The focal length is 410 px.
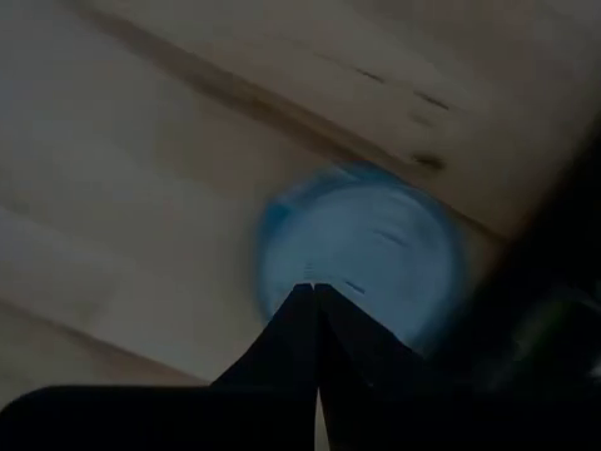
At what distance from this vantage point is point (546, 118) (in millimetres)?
176

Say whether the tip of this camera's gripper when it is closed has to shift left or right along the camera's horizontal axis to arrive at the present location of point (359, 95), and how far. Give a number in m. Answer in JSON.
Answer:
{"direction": "right", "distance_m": 0.020}

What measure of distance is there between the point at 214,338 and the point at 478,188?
0.141m

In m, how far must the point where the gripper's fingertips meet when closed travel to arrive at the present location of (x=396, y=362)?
0.047

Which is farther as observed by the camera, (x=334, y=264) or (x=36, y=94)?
(x=334, y=264)

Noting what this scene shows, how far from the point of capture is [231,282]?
0.187 m

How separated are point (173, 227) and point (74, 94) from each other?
65mm

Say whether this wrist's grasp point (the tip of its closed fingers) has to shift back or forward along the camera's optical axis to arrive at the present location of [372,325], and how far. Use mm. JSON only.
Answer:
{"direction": "back", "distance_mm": 31}

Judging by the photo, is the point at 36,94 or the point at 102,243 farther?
the point at 102,243

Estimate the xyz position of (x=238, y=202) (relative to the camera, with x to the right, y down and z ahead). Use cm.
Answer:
(-2.7, -1.0, 17.5)

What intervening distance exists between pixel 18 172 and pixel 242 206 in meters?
0.093

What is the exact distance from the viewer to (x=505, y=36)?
16.4 centimetres

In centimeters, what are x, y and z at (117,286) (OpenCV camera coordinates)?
(-8.5, 2.8, 18.2)

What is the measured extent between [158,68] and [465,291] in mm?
170

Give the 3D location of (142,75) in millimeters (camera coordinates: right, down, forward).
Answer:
(-61, -58, 153)

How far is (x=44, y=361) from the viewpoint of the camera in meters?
0.191

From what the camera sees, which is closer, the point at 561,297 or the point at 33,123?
the point at 33,123

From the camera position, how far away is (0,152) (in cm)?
15.7

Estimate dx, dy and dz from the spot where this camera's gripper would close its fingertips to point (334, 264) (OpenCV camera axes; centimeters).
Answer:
(1.2, -0.1, 8.0)

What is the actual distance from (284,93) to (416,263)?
0.098 metres

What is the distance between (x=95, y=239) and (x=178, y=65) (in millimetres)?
83

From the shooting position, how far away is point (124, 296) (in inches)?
7.24

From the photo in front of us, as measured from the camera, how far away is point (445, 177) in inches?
7.12

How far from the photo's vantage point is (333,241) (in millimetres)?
185

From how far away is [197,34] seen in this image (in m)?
0.151
